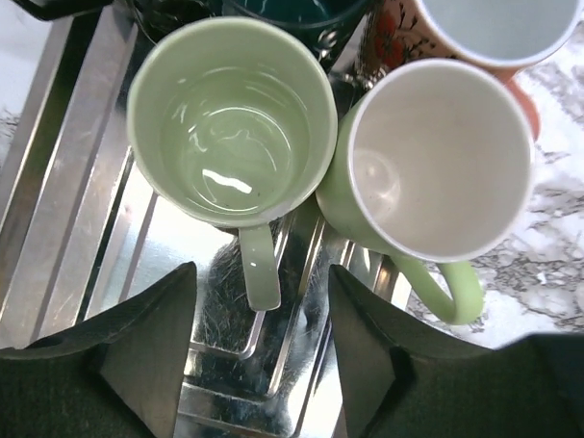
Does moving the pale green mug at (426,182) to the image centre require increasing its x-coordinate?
no
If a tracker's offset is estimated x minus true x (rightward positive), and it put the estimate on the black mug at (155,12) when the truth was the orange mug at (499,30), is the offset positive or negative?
negative
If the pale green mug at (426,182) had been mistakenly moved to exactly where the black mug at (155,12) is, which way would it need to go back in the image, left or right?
right
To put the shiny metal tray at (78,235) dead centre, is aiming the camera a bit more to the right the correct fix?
no
